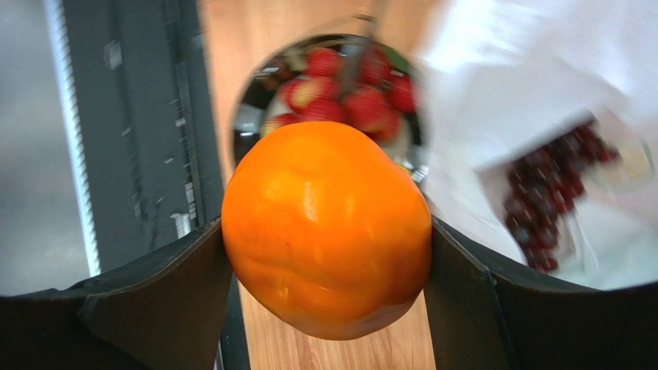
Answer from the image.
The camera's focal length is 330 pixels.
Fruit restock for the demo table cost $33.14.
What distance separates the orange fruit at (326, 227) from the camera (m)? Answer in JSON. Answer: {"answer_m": 0.102}
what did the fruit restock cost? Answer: The fruit restock cost $33.14.
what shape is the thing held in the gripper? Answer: It's roughly round, like a slightly lumpy ball.
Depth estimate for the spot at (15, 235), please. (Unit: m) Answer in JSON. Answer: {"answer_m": 0.378}
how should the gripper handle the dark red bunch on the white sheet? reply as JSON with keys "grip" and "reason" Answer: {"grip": "light, slow close", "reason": "the small round pieces could get crushed or come loose"}
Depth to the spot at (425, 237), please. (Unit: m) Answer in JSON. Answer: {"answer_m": 0.117}
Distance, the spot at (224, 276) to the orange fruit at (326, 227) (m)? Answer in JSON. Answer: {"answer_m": 0.056}
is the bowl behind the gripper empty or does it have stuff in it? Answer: The bowl has red fruit in it.
